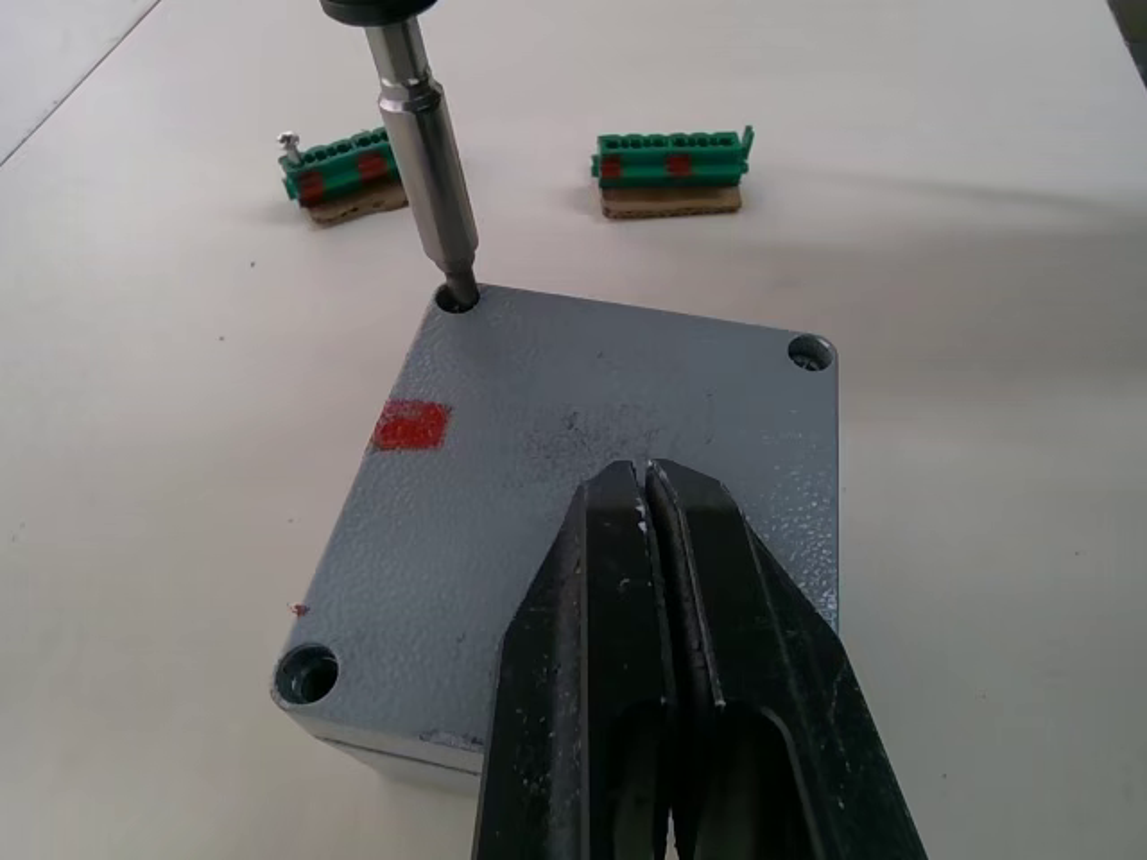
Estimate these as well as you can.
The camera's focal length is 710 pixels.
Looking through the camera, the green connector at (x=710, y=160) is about twenty centimetres away.
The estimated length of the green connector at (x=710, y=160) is four centimetres.
